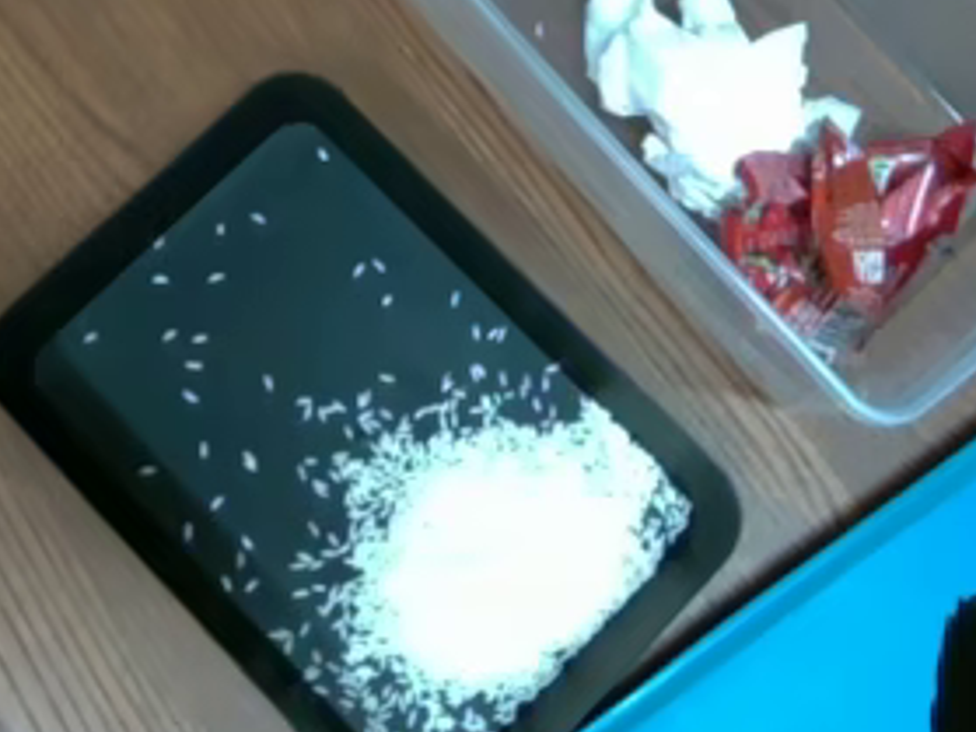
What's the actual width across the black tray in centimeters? approx. 19.6 cm
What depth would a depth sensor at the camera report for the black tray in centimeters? approx. 48.6 cm
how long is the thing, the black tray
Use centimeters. approx. 28.8 cm
